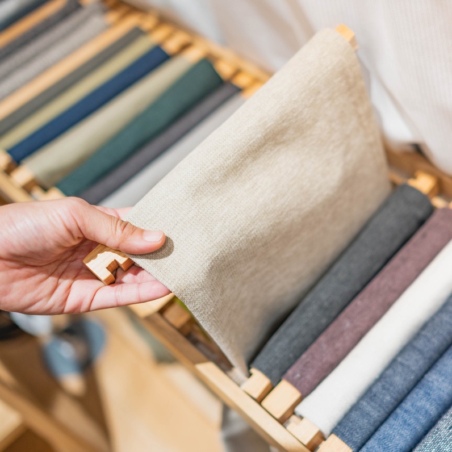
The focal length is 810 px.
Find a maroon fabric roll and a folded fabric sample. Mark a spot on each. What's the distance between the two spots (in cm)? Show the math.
Maroon fabric roll: at (373, 300), depth ~ 69.6 cm
Folded fabric sample: at (270, 197), depth ~ 64.6 cm
Offset in the image plane ~ 12.0 cm
Depth offset = 69.6 - 64.6 = 5.0 cm
Straight-line distance = sqrt(offset in the image plane**2 + depth offset**2) = sqrt(12.0**2 + 5.0**2) = 13.0 cm
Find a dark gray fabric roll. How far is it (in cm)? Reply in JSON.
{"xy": [345, 278], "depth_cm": 71.2}
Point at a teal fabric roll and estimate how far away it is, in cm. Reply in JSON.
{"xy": [145, 126], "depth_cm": 80.7}
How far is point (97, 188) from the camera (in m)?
0.782
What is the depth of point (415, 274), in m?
0.706
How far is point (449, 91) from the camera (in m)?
0.674
